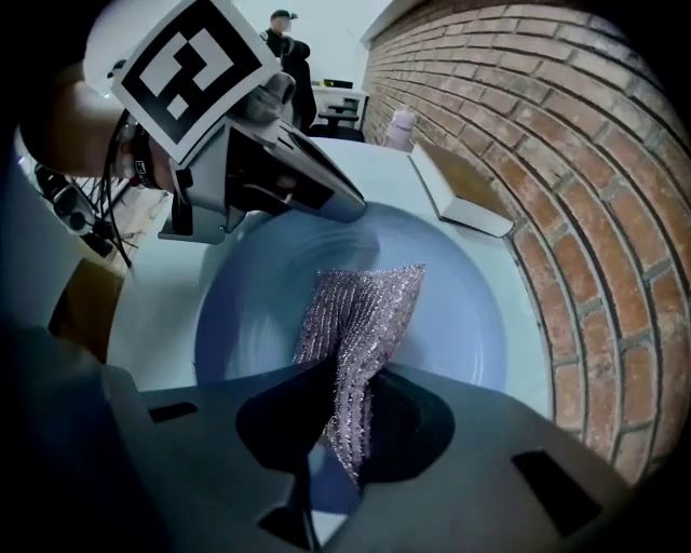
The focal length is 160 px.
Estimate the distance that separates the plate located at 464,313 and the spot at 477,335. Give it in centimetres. 2.5 centimetres
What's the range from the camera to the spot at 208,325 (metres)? 0.092 metres
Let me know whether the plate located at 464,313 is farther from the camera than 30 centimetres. no
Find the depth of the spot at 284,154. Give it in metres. 0.075 metres
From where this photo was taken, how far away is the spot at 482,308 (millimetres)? 134 millimetres
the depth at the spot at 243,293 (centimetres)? 11.3 centimetres
